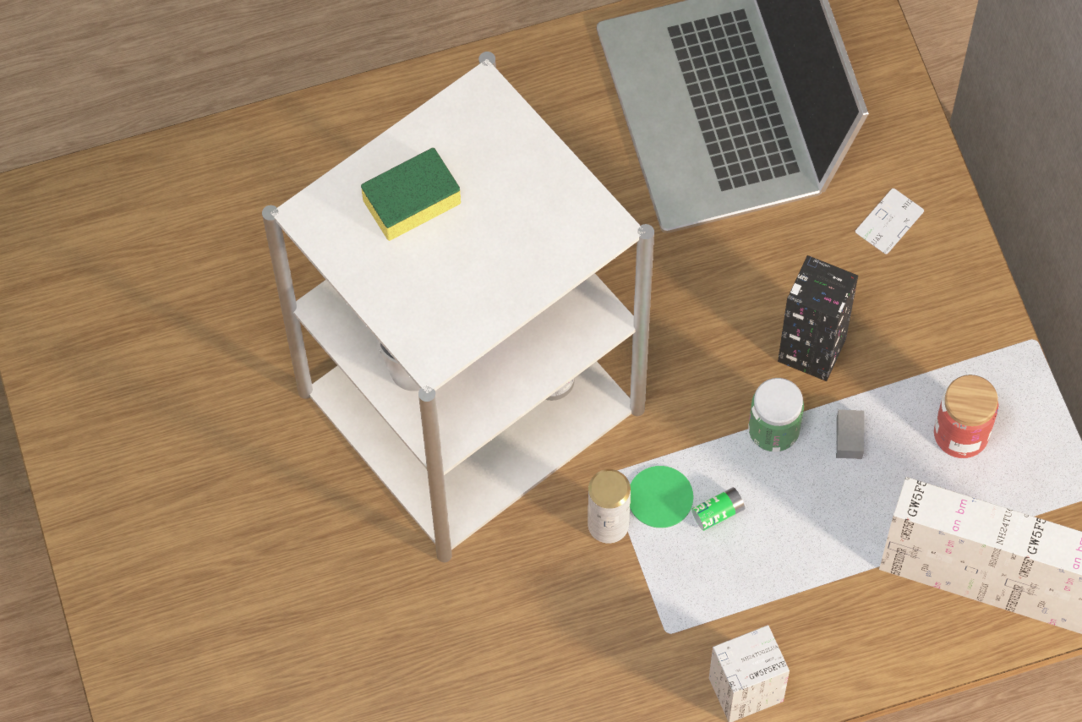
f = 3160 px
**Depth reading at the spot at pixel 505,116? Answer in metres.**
~3.7 m

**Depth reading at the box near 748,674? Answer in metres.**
~3.9 m

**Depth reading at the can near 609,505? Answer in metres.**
~4.0 m

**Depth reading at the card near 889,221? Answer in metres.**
~4.3 m

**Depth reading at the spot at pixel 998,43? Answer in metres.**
~4.7 m

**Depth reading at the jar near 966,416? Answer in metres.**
~4.0 m

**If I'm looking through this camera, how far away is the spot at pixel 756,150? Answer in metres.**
~4.3 m

